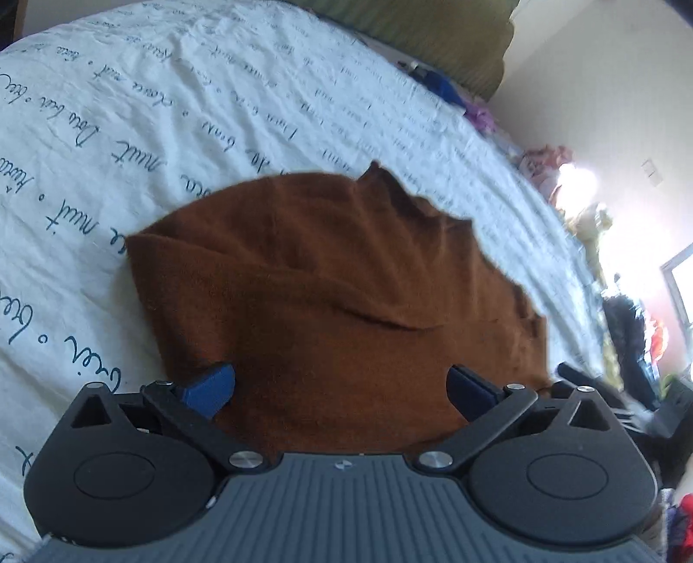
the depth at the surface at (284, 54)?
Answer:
34.7 centimetres
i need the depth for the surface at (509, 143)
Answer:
138.0 centimetres
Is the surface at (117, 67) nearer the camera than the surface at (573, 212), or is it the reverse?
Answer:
the surface at (117, 67)
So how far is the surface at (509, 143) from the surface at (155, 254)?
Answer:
173.9 centimetres
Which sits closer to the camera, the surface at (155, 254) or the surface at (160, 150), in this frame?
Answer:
the surface at (155, 254)
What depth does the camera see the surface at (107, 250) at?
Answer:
14.3 centimetres
